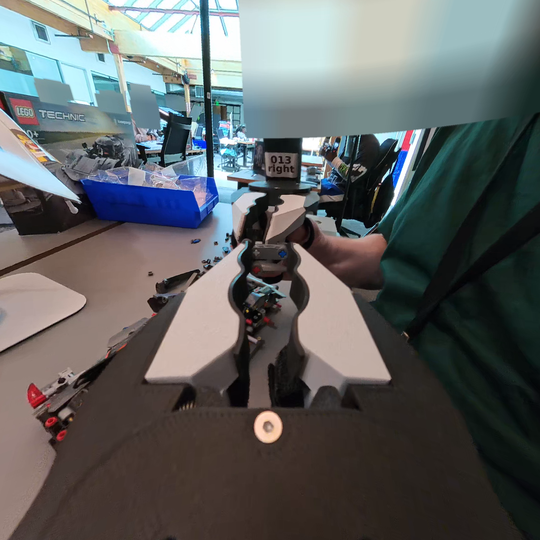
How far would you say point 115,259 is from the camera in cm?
44.2

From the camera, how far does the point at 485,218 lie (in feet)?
0.650

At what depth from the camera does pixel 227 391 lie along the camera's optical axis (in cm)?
22.7

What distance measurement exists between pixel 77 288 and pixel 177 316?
385mm

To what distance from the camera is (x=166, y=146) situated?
7.071ft

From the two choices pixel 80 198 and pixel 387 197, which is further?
pixel 387 197

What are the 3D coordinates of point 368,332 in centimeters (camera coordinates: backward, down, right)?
(-7.6, 2.1, 3.3)

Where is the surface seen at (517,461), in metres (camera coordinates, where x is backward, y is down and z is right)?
(-0.147, 0.124, 0.160)

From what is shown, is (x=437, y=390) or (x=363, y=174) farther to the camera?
(x=363, y=174)

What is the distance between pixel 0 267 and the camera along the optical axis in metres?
0.387

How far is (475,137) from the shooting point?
21.9 centimetres

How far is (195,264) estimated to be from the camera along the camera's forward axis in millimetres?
454

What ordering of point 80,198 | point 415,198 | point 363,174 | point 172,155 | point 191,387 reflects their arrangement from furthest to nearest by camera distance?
point 172,155, point 363,174, point 80,198, point 415,198, point 191,387

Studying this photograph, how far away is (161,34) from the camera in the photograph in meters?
4.844

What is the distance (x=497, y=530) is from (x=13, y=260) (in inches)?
24.73

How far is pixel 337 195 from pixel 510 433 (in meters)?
2.149

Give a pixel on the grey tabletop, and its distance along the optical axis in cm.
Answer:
[117,263], 43.3 cm

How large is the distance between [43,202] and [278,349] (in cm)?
58.3
